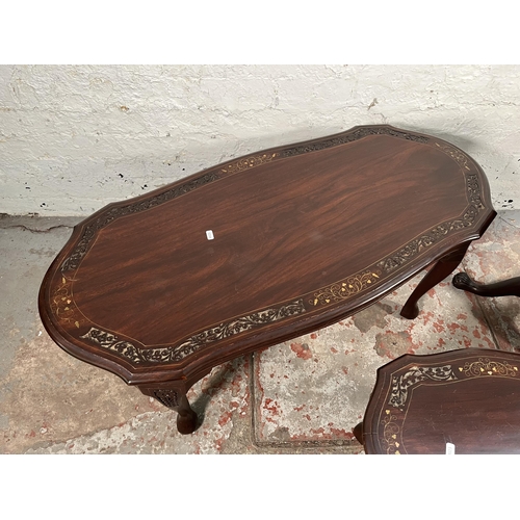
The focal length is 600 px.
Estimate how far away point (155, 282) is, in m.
1.358
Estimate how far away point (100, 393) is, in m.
1.705
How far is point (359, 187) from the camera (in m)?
1.524
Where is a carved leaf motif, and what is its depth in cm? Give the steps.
Pixel: (193, 339)
Opposite edges: (81, 337), (304, 310)
Size in pixels = √((304 − 81)² + (337 − 310)²) = 225 px
Actual size ≈ 48.0 cm
Distance = focal length × actual size ÷ size in pixels = 600 × 48.0 ÷ 225 = 128.0 cm
